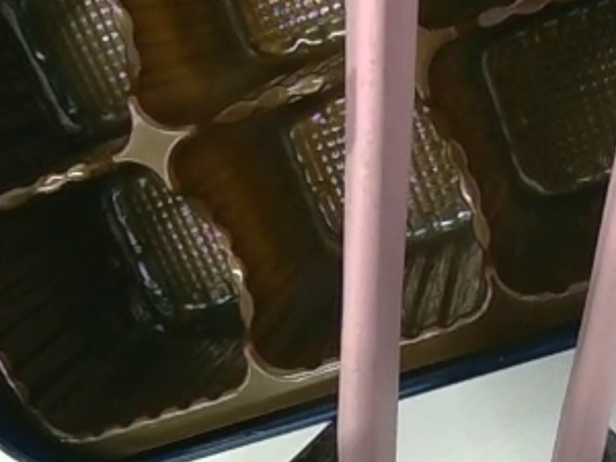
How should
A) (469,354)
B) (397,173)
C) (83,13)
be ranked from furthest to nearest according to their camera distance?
(83,13), (469,354), (397,173)

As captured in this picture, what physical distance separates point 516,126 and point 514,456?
0.082 meters

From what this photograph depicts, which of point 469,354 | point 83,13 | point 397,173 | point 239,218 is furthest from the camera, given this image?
point 83,13

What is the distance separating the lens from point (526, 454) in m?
0.201

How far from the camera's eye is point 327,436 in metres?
0.128

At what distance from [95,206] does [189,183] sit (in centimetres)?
5.1

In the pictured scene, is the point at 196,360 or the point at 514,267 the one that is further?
the point at 196,360

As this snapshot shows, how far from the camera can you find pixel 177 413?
0.157 m

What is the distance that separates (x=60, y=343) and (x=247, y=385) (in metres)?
0.039

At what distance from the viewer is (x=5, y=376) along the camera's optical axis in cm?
16.1

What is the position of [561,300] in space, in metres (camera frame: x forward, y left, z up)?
(0.133, -0.039, -0.011)

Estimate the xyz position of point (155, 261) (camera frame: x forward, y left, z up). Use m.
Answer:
(0.202, 0.032, -0.007)

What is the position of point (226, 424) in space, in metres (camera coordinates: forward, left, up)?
(0.154, 0.013, -0.033)

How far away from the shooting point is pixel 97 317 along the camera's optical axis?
0.600ft

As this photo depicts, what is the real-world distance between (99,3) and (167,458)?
90 mm

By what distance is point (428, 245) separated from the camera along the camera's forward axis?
18.0 cm

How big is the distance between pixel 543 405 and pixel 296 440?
6.0 cm

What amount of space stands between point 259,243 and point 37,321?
4.2 centimetres

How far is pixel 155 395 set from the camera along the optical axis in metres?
0.166

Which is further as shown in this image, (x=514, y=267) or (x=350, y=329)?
(x=514, y=267)

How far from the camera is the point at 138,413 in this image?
0.530ft

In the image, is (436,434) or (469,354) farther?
(436,434)

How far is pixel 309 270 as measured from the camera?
172 millimetres
